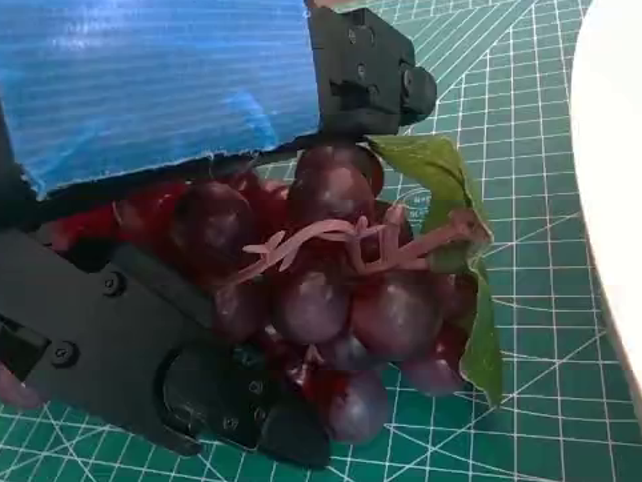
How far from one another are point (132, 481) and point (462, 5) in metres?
0.264

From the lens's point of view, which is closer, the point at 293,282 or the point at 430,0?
the point at 293,282

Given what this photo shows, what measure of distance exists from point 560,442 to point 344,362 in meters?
0.052

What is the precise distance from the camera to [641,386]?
0.207 feet

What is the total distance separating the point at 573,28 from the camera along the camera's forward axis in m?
0.228

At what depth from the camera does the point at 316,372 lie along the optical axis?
0.111 metres

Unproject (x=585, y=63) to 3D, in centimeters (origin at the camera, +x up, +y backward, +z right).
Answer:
(3.7, -10.7, 5.5)

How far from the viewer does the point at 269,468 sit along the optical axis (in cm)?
13.1

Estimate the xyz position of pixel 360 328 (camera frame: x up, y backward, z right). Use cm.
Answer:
(-1.8, -10.8, 0.8)

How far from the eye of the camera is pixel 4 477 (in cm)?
15.5

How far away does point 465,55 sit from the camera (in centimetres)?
24.0

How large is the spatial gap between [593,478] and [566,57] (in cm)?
17.0

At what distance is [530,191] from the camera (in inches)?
6.64

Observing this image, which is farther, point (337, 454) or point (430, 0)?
point (430, 0)

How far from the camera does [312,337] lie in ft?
0.355

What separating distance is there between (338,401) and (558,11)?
22.2 cm

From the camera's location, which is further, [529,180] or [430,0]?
[430,0]
